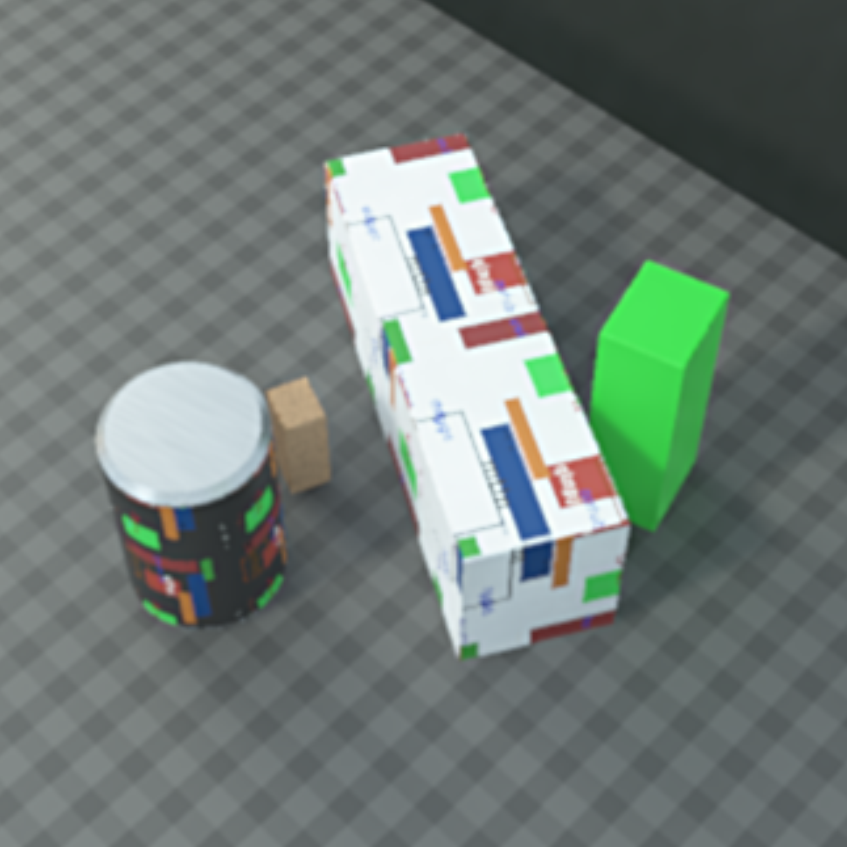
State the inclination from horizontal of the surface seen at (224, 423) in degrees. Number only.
0
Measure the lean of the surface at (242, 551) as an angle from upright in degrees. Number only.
0
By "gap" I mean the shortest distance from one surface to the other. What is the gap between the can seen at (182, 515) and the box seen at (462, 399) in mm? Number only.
61
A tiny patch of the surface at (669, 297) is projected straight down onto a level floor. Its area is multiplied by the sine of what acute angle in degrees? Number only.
90
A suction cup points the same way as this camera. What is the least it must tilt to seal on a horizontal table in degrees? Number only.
36
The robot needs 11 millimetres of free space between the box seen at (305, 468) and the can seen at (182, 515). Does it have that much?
yes
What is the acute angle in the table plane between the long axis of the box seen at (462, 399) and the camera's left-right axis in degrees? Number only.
74
